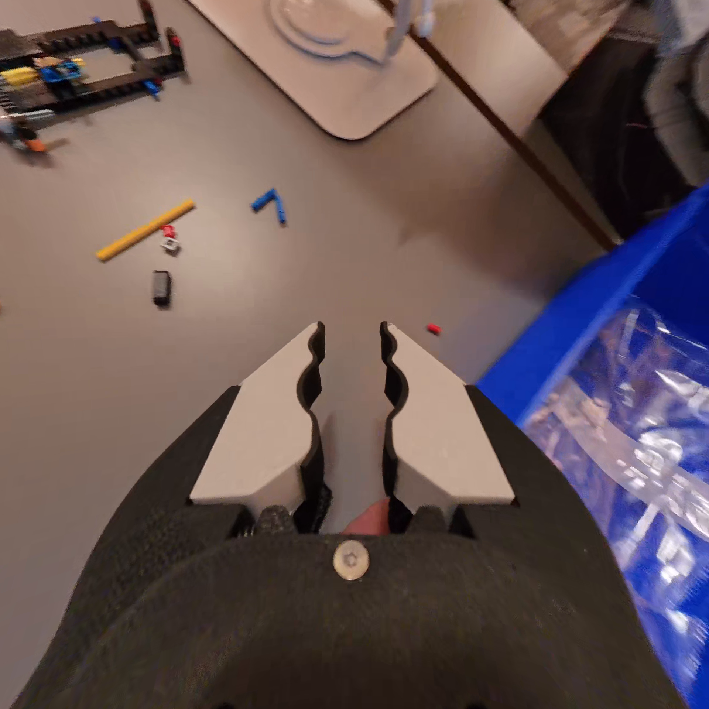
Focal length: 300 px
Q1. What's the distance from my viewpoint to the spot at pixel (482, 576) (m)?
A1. 0.048m.

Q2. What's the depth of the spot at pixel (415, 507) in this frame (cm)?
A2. 7.2cm.

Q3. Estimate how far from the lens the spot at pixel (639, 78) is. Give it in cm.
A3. 27.2cm.

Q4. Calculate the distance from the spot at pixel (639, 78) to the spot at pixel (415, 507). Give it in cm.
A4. 42.9cm.

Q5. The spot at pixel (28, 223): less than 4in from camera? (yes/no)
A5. No.

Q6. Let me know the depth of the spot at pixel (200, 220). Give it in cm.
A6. 21.6cm.

